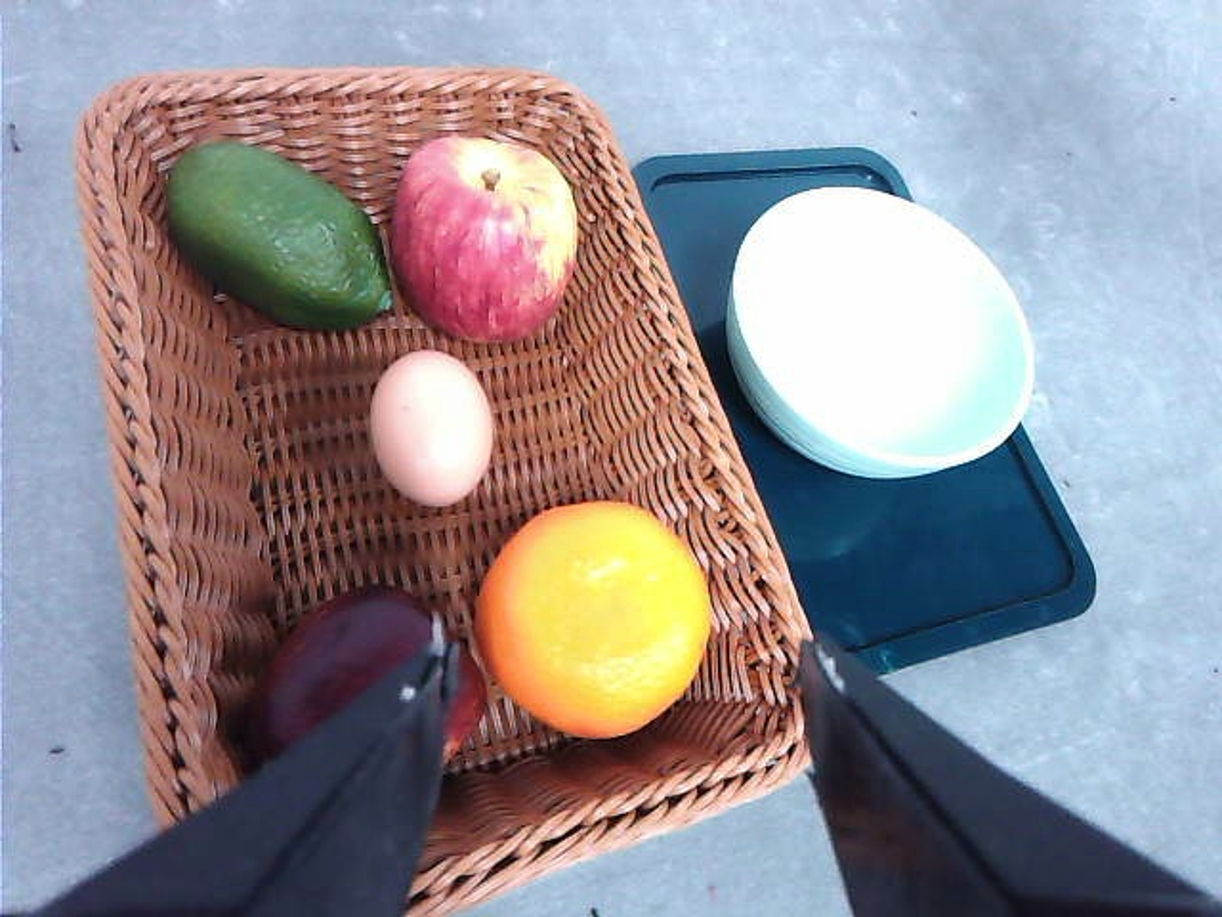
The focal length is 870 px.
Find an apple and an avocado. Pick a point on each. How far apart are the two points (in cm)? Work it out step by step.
Apple: at (485, 214), depth: about 30.6 cm
Avocado: at (260, 224), depth: about 30.3 cm
Gap across the image: about 7.8 cm
Depth gap = 30.6 - 30.3 = 0.3 cm
Total distance = sqrt(gap across the image^2 + depth gap^2) = sqrt(7.8^2 + 0.3^2) = 7.8 cm
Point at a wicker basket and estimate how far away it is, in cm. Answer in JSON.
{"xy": [260, 511], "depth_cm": 31.6}
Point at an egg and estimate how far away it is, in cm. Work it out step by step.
Pixel: (430, 415)
Opposite edges: (431, 352), (431, 505)
Size in the image = 505 - 352 = 153 px
Real size: about 5.7 cm
Depth = focal length * real size / size in the image = 870 * 5.7 / 153 = 32.4 cm
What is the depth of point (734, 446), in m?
0.316
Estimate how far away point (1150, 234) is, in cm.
53.9
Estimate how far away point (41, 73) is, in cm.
37.8
